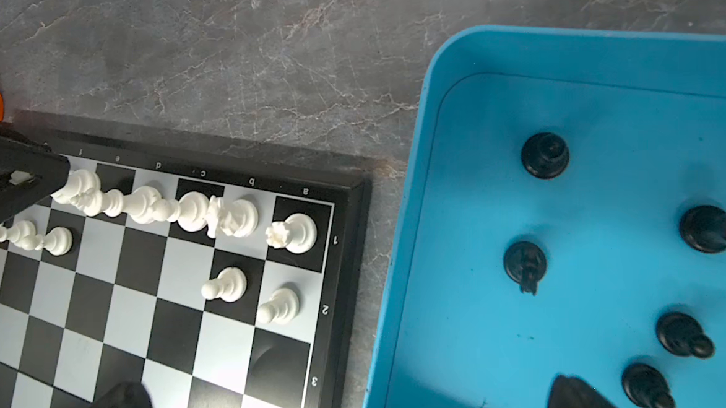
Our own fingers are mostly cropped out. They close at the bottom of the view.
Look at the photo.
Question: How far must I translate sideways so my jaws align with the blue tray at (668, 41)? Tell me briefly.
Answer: 10.5 centimetres to the right, approximately.

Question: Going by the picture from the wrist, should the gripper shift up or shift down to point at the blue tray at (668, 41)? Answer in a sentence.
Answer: That's a move up.

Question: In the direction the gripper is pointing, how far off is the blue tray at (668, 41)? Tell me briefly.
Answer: Close to 7.3 centimetres.

